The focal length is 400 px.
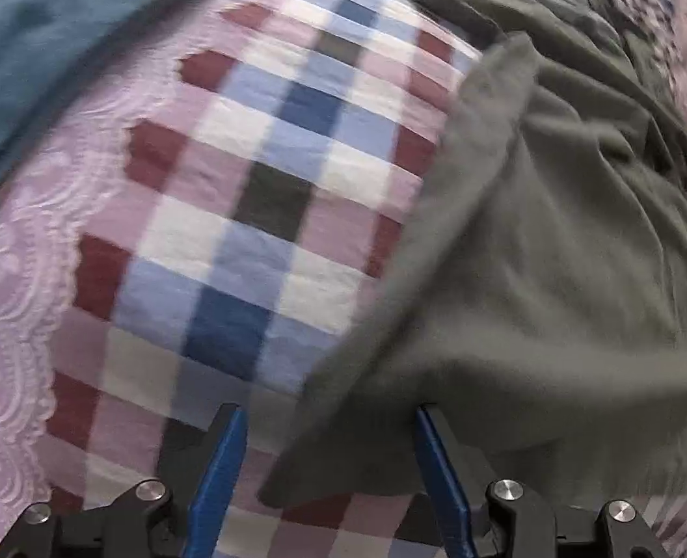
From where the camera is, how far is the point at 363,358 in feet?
0.375

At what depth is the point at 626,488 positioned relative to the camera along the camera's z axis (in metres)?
0.144

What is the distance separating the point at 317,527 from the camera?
13.1 cm

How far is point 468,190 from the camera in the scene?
0.472ft

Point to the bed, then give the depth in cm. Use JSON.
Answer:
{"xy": [269, 224], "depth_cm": 13.4}

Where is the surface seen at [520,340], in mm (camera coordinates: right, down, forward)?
(65, 22, 136)

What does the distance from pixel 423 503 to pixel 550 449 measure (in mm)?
57

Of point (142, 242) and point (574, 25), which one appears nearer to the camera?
point (142, 242)

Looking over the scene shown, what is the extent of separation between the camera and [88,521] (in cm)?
6.0

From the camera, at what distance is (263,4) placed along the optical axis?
17.0 cm

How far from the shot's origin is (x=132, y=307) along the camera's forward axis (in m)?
0.114

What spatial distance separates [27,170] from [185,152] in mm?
62

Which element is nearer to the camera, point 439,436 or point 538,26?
point 439,436

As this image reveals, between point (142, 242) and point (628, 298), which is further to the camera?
point (628, 298)

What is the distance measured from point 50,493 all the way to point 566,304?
8.93 inches

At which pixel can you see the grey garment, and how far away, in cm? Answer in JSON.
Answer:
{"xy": [548, 276], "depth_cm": 15.7}

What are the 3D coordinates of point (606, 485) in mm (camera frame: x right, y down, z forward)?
(127, 94, 141)

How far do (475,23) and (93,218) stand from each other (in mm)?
310

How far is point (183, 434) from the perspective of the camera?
0.121 metres
